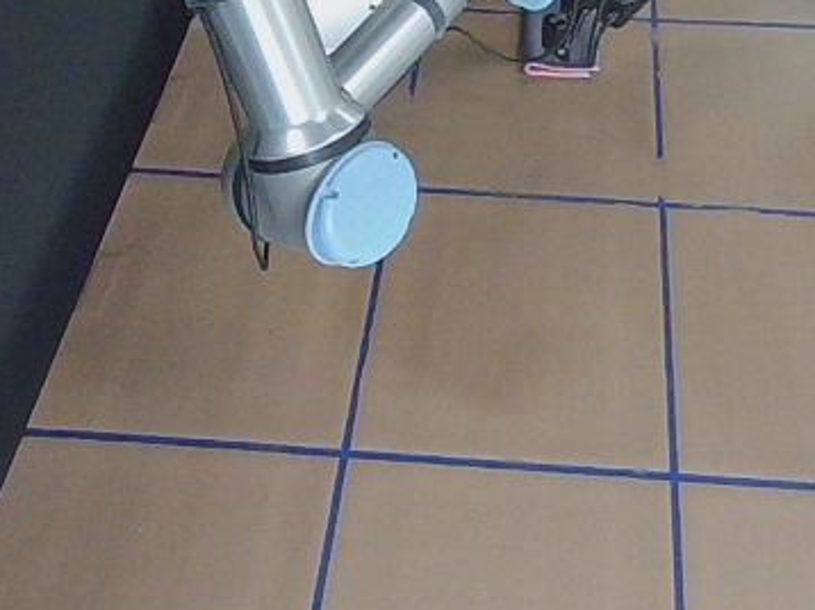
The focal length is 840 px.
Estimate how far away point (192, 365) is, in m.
1.087
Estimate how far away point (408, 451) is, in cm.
102.5
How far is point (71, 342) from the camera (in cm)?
111.1
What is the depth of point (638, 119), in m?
1.337
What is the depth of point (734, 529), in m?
0.971
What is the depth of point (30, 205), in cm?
117.5
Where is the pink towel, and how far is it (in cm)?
(536, 69), 137.8 cm
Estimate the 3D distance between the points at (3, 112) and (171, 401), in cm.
43.5
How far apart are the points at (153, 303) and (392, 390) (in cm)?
35.6
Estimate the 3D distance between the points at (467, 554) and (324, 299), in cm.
39.0
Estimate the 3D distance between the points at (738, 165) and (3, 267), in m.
1.049
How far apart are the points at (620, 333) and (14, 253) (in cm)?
83.4
